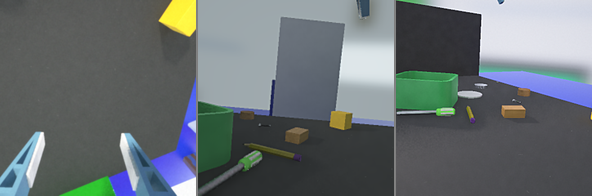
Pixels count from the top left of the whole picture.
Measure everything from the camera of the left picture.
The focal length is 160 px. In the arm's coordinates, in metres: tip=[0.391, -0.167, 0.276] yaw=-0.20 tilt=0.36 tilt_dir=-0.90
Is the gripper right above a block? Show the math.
Block: pixel (184, 15)
Going straight down, the gripper lands at: (46, 33)
Error right in the image ≈ 0.247 m
Error up in the image ≈ 0.021 m
Image right, in the arm's axes = (cos(yaw), sin(yaw)) = (cos(-0.20), sin(-0.20)) = (0.980, -0.199)
Image up, in the arm's axes = (-sin(yaw), cos(yaw)) = (0.199, 0.980)
Move = error right * image right + error up * image up = 0.247 * (0.980, -0.199) + 0.021 * (0.199, 0.980) = (0.246, -0.029) m
Goal = tip + move = (0.391, -0.167) + (0.246, -0.029) = (0.637, -0.196) m
Distance to move = sqrt(0.246^2 + (-0.029)^2) = 0.248 m
Lined up (within 0.02 m)? 0.248 >= 0.02, so no
